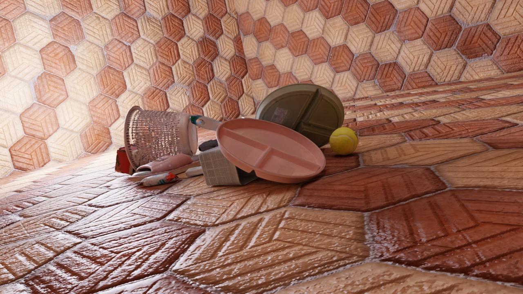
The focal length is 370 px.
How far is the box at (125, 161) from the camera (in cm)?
132.2
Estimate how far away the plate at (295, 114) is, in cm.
95.9
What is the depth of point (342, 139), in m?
0.84
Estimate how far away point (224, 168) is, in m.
0.79
